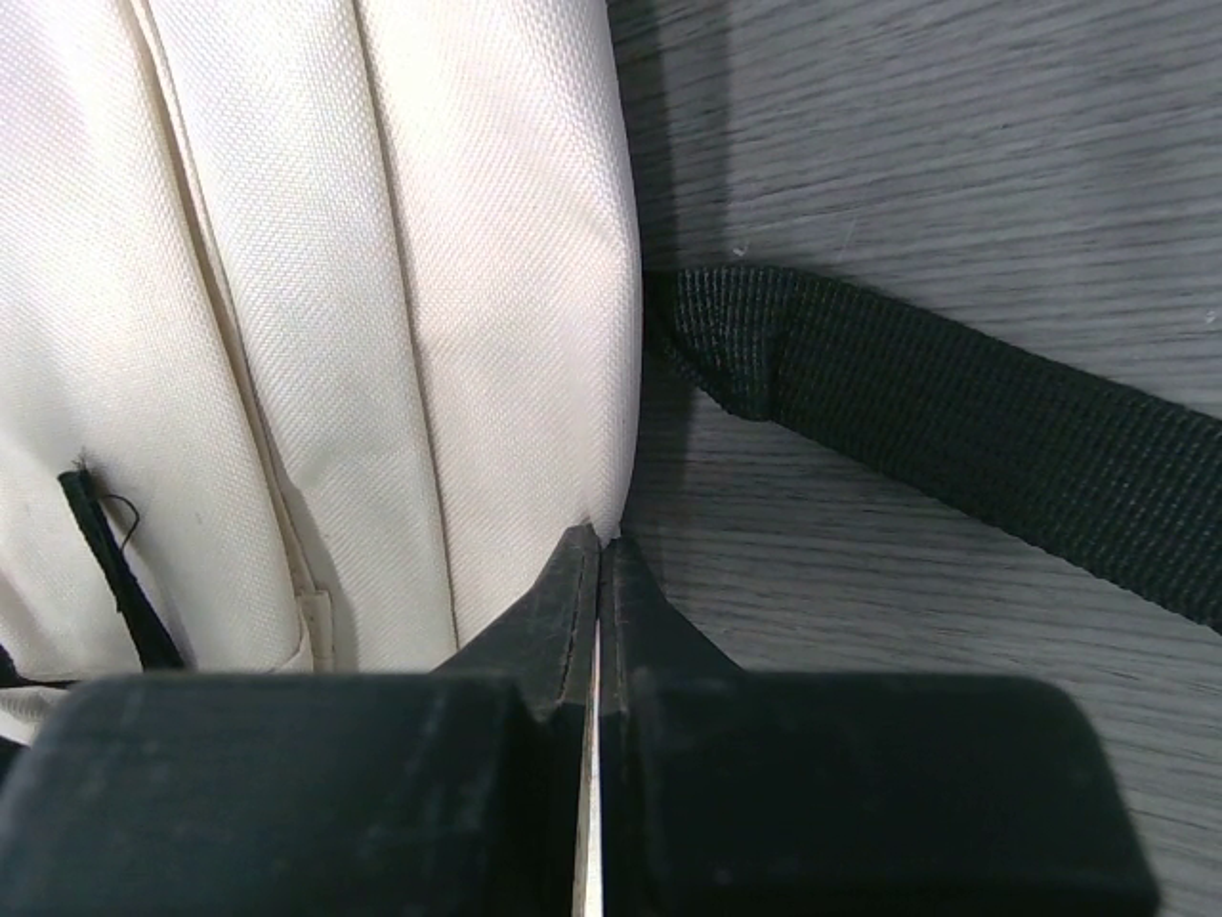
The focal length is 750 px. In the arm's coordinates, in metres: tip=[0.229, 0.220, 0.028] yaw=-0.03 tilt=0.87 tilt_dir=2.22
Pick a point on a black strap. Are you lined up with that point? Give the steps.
Black strap: pixel (1072, 459)
Where the gripper would land if lowered vertically: (638, 530)
Offset right in the image ~ 0.077 m
Offset up in the image ~ 0.027 m
Image right, in the arm's axes = (cos(yaw), sin(yaw)) = (cos(-0.03), sin(-0.03)) = (1.000, -0.030)
Image up, in the arm's axes = (-sin(yaw), cos(yaw)) = (0.030, 1.000)
Move = offset right * image right + offset up * image up = 0.077 * (1.000, -0.030) + 0.027 * (0.030, 1.000) = (0.078, 0.025) m
Target = tip + move = (0.229, 0.220) + (0.078, 0.025) = (0.307, 0.245) m
Distance to move = sqrt(0.078**2 + 0.025**2) = 0.082 m
Lined up (within 0.02 m)? 0.082 >= 0.02, so no
